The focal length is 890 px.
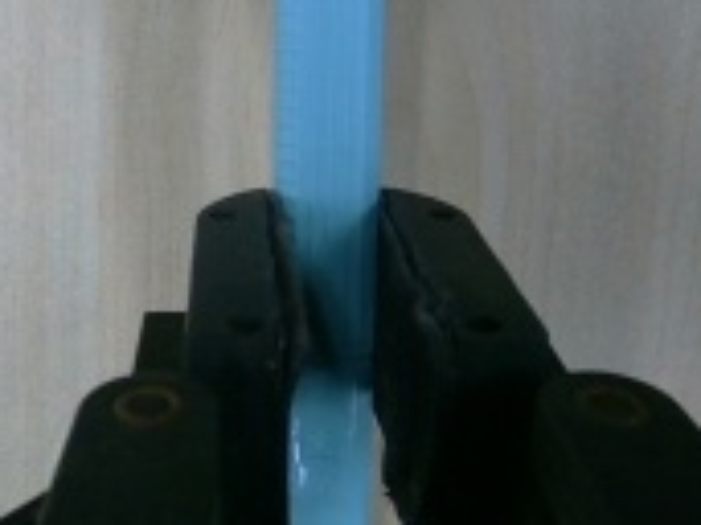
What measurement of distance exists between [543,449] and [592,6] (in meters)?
0.095

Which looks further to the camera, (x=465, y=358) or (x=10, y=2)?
(x=10, y=2)

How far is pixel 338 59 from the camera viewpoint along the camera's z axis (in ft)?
0.279

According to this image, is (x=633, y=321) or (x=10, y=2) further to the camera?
(x=633, y=321)

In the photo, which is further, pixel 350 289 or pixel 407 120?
pixel 407 120

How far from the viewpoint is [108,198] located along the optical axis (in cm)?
13.9

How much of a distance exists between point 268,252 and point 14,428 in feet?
0.262

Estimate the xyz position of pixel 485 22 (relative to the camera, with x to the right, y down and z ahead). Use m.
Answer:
(0.021, -0.038, 0.141)

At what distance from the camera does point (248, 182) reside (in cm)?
14.2

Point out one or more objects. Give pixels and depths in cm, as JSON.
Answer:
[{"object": "stick", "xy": [330, 18], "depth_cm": 8.4}]

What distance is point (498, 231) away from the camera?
0.149m

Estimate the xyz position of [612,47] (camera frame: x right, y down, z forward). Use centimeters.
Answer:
(4.1, -3.5, 14.5)

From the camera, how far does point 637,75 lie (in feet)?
0.481

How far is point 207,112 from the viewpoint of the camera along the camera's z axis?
0.453 ft

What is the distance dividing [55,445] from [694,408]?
0.108 metres

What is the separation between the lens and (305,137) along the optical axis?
8.7 cm

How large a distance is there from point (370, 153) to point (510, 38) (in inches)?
2.51

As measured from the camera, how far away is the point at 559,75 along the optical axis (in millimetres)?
145
